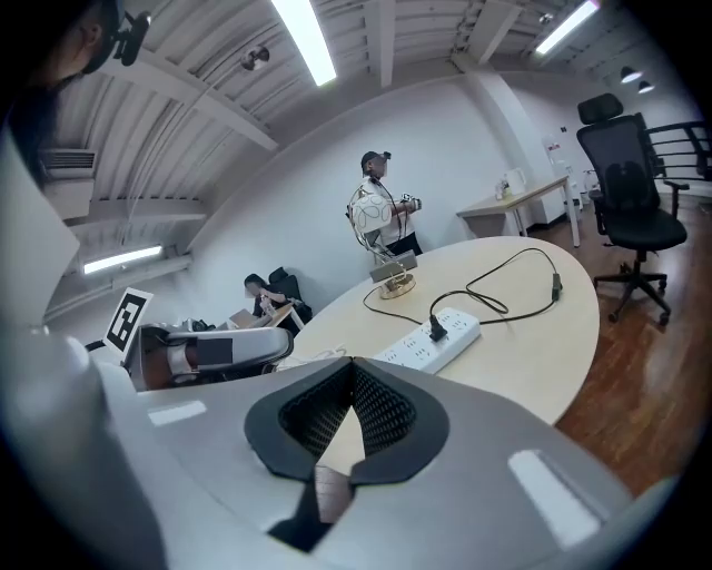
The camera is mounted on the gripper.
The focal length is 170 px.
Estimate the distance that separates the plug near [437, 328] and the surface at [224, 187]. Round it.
129 in.
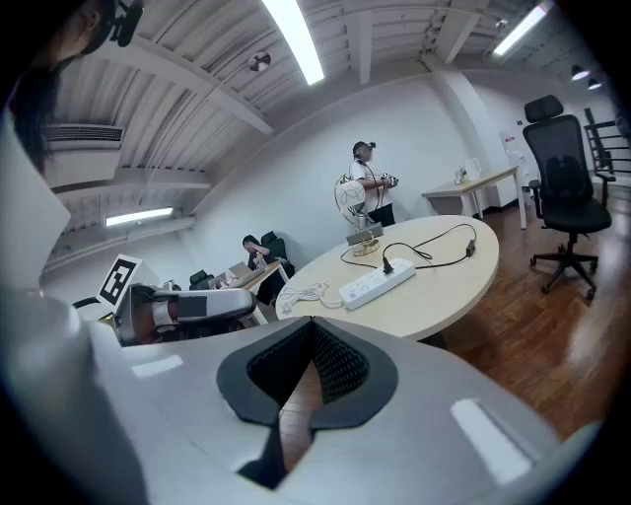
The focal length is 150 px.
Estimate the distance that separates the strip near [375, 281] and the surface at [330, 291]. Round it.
7 in.
